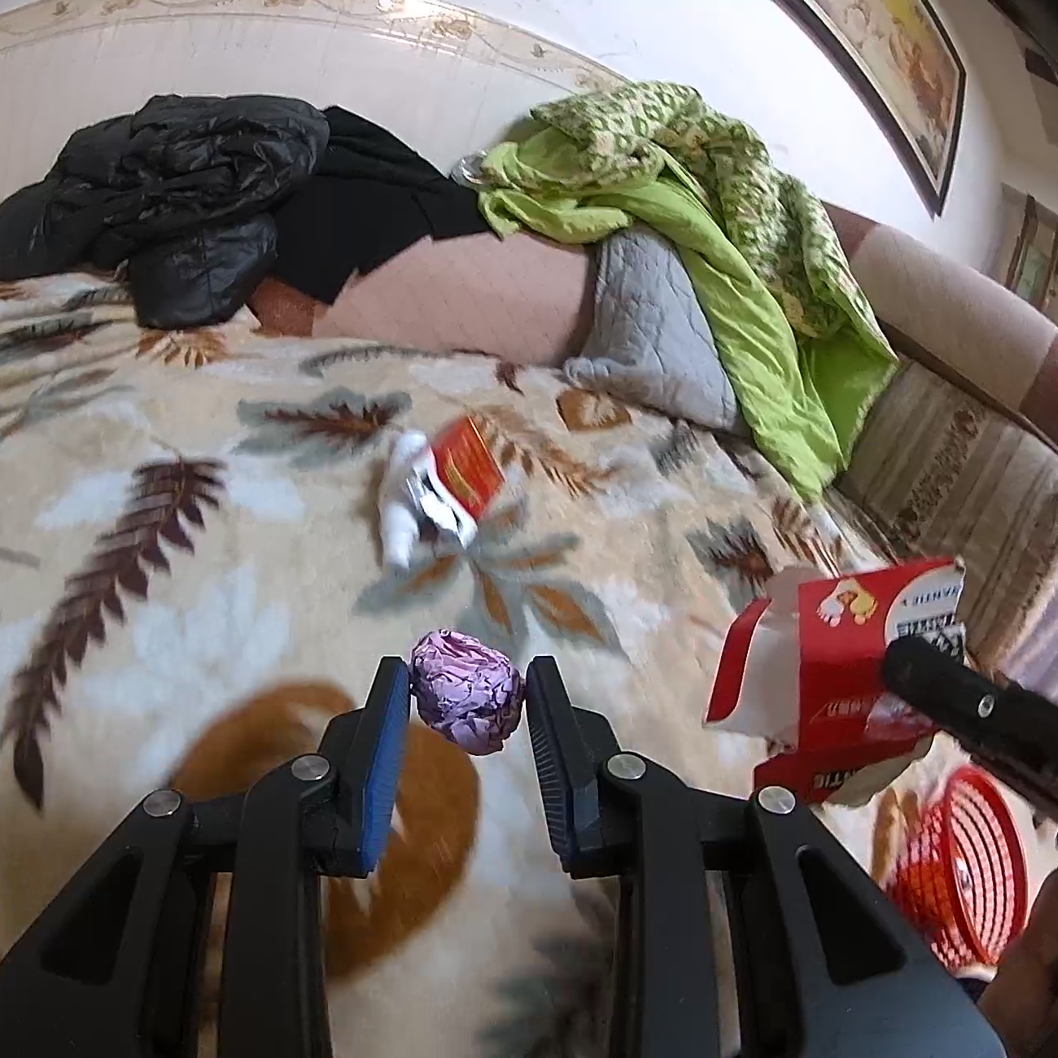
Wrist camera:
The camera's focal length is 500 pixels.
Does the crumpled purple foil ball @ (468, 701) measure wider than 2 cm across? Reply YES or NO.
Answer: YES
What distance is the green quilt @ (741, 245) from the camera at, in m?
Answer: That's 0.647 m.
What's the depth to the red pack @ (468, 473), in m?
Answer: Its depth is about 0.313 m.
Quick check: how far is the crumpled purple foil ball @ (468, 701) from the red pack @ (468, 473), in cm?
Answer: I get 21.7 cm.
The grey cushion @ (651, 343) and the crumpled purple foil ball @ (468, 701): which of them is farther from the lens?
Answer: Probably the grey cushion.
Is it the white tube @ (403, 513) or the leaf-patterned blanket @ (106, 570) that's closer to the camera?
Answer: The leaf-patterned blanket sits closer.
